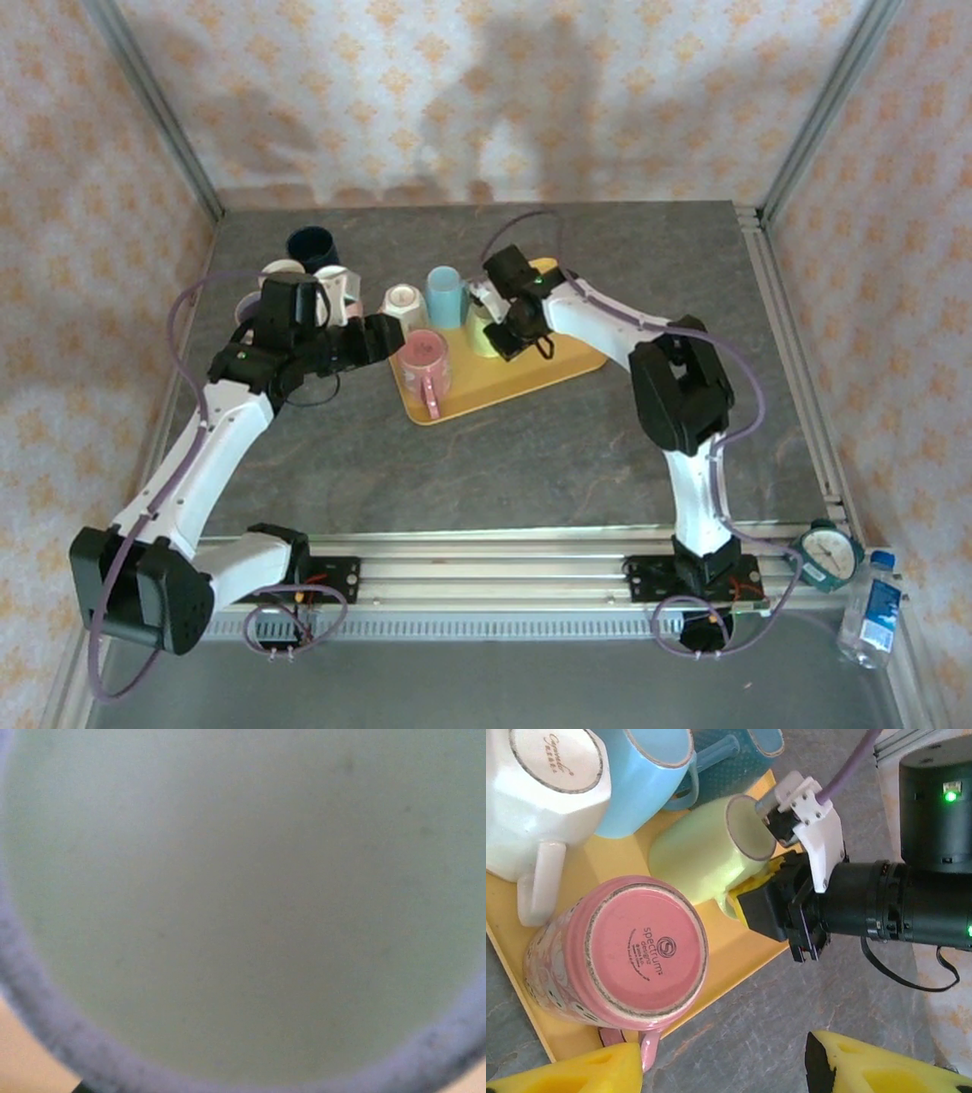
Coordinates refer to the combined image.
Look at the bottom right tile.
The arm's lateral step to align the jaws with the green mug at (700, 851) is 0.7 inches to the left.
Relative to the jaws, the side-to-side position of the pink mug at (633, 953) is 1.9 inches to the left.
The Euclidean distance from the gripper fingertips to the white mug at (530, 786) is 6.1 inches.
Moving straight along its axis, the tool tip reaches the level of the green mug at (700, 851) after 8.0 inches.
